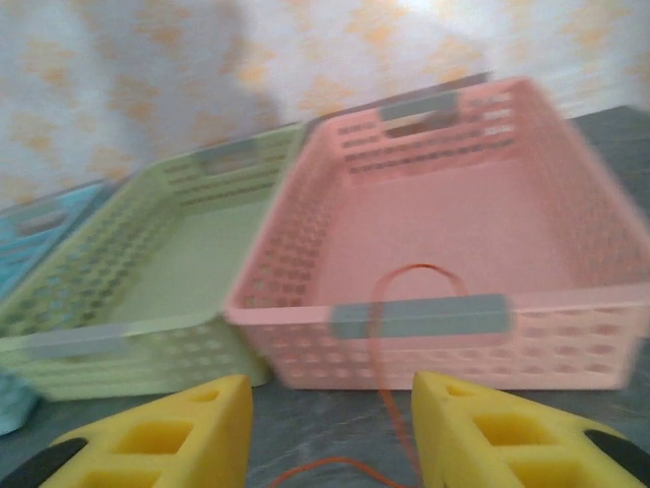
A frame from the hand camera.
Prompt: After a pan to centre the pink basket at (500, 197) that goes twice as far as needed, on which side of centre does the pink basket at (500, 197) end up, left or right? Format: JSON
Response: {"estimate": "left"}

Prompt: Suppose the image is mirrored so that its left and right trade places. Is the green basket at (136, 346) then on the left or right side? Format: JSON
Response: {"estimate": "right"}

